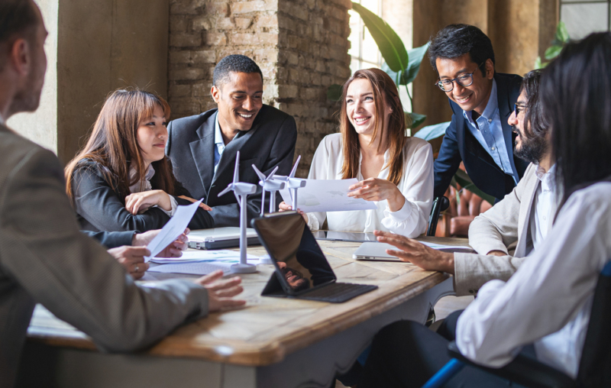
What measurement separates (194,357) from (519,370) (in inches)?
23.1

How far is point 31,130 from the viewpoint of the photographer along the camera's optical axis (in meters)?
3.65

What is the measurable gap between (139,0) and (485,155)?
2417 millimetres

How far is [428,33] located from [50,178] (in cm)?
714

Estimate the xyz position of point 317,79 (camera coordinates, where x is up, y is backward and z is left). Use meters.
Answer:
(0.87, -4.93, -0.09)

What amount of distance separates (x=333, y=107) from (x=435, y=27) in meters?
3.38

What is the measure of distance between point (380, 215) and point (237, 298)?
170 centimetres

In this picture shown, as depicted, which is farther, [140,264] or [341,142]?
[341,142]

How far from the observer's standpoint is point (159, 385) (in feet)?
3.76

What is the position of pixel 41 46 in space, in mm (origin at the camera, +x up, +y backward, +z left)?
(281, -1232, 502)

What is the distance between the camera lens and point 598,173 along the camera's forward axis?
1249mm

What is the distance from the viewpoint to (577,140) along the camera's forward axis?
4.11 feet

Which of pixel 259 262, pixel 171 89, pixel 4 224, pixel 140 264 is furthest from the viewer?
pixel 171 89

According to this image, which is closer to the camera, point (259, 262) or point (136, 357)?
point (136, 357)

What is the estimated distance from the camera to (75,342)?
117cm

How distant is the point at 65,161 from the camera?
365 cm

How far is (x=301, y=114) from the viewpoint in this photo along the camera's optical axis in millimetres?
4737

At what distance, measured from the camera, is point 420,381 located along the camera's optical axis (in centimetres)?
151

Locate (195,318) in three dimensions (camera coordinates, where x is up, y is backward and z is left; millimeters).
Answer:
(-245, -1273, 215)

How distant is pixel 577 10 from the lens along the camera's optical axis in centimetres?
876

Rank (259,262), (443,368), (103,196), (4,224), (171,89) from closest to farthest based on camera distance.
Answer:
(4,224) → (443,368) → (259,262) → (103,196) → (171,89)

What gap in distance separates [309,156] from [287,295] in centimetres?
345
